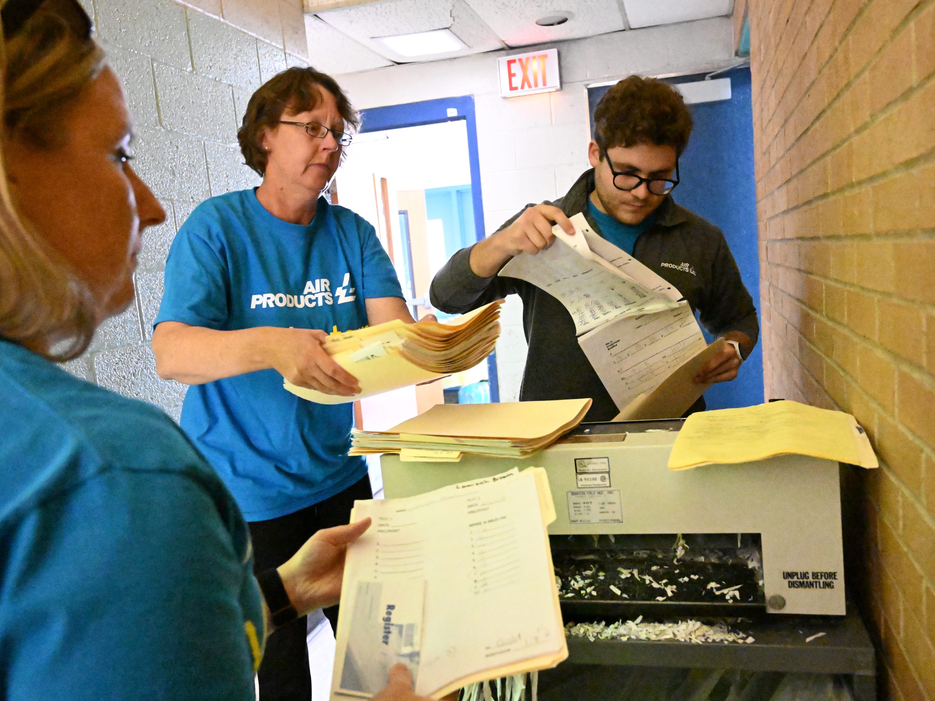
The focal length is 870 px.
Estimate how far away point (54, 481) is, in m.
0.574
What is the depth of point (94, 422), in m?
0.594
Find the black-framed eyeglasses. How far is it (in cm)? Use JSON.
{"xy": [638, 180], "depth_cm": 157.6}
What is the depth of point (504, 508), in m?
0.951
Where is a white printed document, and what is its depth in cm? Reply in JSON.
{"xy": [450, 589], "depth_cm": 91.0}
